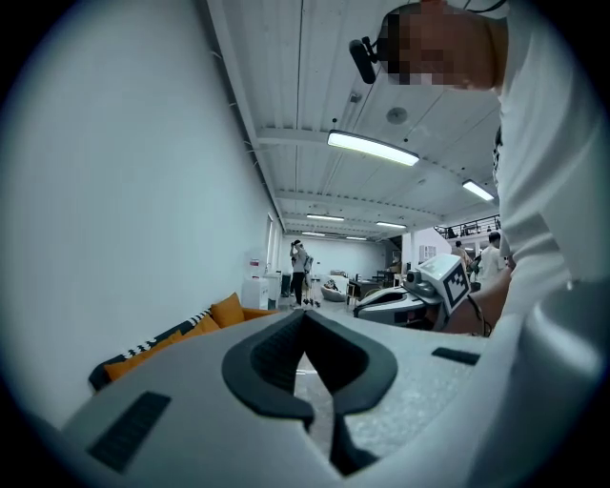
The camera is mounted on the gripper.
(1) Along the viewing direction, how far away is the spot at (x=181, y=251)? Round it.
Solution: 0.9 m.
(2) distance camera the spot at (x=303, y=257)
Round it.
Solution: 3.4 m.
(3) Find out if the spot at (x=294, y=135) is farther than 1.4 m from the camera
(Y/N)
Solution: Y.
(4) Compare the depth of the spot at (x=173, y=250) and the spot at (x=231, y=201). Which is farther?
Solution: The spot at (x=231, y=201).
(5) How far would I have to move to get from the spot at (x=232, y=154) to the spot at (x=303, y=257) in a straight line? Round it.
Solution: 2.5 m.
